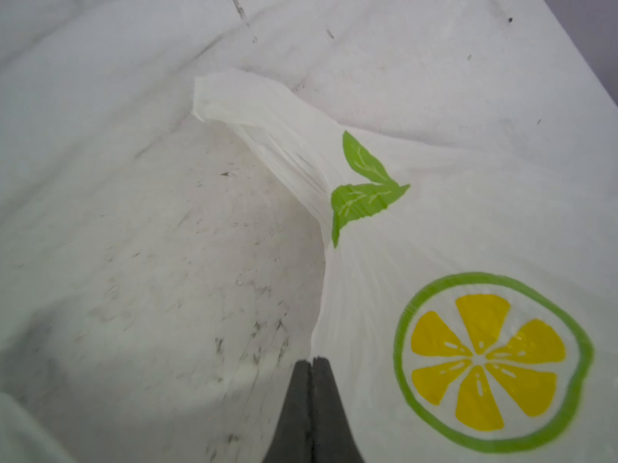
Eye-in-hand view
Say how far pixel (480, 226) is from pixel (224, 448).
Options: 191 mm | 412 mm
191 mm
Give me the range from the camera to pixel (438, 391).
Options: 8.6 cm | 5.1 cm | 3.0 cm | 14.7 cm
14.7 cm
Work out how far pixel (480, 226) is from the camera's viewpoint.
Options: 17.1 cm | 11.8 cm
17.1 cm
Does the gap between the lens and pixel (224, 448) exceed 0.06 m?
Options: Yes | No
Yes
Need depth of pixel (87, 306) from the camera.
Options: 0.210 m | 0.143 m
0.143 m
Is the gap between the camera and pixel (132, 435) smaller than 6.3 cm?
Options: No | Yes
No
